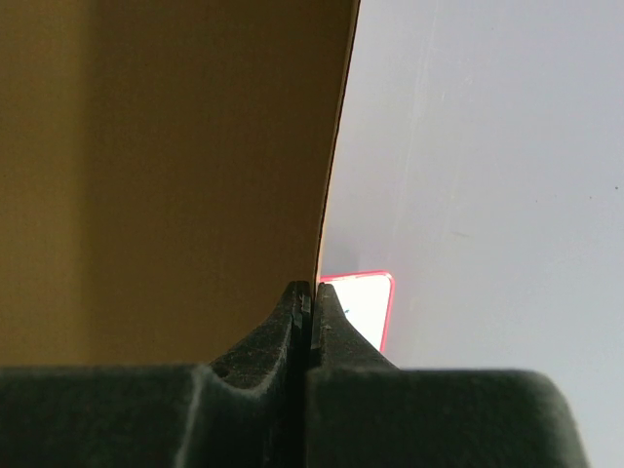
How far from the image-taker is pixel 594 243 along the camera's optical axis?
0.508 meters

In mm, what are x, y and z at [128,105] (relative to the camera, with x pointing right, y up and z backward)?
(-72, 50, -168)

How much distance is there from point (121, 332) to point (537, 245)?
50.4 cm

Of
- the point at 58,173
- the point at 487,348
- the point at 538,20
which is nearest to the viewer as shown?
the point at 58,173

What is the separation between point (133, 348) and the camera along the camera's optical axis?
0.620ft

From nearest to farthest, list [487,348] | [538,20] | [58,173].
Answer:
[58,173]
[538,20]
[487,348]

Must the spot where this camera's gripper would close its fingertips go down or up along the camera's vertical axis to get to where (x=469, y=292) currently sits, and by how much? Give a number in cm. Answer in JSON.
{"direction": "down", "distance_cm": 6.0}

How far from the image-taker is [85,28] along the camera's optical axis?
0.541 ft

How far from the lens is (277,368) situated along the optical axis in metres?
0.075

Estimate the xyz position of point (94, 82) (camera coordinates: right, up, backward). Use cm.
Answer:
(-8.5, 5.9, -16.7)

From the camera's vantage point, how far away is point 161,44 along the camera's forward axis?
0.541ft

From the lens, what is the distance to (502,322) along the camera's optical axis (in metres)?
0.555

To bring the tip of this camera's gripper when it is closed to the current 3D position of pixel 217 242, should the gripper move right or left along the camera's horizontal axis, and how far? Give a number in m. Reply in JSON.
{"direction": "left", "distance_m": 0.040}

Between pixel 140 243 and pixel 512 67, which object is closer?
pixel 140 243

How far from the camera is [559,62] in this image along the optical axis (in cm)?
49.1

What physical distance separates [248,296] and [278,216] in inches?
1.45

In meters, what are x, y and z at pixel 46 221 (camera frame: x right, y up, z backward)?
(-0.110, 0.005, -0.178)

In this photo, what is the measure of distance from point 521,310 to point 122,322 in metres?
0.511

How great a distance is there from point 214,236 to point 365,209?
0.418m

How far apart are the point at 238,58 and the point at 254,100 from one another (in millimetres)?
17

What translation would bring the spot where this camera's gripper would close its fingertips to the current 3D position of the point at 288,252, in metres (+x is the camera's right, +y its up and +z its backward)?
(-0.011, 0.012, -0.027)

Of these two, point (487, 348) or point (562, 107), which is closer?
point (562, 107)

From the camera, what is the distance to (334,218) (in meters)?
0.588

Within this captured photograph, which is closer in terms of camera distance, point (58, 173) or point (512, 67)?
point (58, 173)

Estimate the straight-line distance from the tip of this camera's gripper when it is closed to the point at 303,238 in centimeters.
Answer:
3.1

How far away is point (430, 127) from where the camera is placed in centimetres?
54.3

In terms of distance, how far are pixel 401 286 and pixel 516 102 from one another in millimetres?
278
